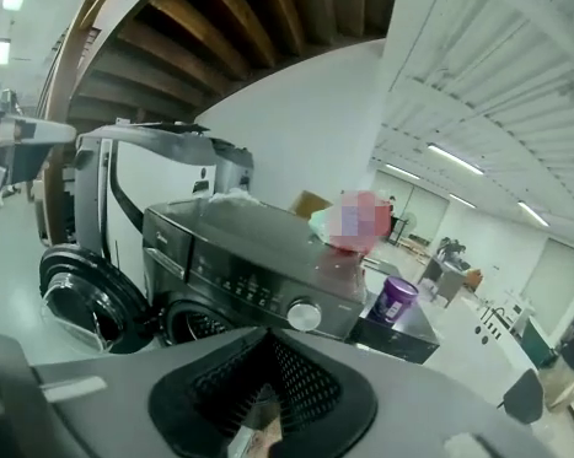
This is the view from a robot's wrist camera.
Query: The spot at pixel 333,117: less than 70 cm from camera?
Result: no
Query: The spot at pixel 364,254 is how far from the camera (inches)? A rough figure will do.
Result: It's about 22 in away.
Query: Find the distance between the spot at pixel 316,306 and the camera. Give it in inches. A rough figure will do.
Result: It's 13 in away.
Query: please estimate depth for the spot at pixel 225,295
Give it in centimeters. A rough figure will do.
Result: Approximately 38 cm.
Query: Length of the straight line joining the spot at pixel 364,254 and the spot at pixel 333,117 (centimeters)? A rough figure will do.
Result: Approximately 142 cm.
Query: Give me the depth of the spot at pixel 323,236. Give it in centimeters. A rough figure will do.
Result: Roughly 59 cm.
